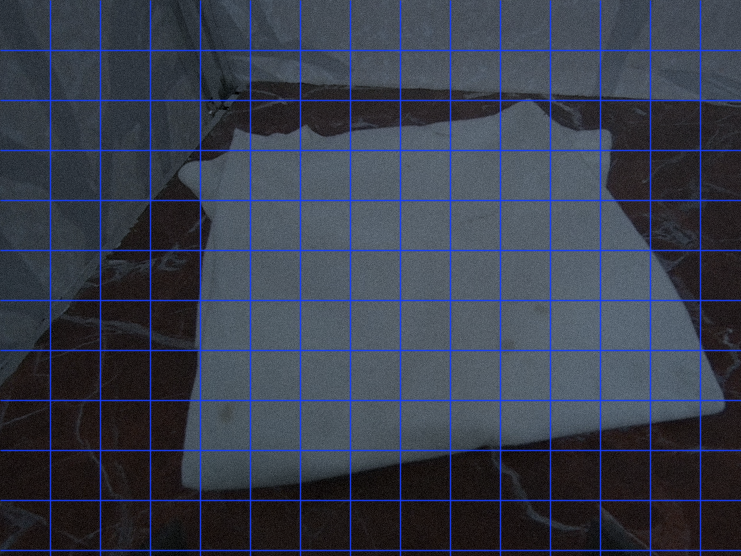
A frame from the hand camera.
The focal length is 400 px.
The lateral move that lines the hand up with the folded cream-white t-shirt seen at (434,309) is 1.0 inches to the right.
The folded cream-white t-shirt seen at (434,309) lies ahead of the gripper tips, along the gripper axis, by 4.3 inches.
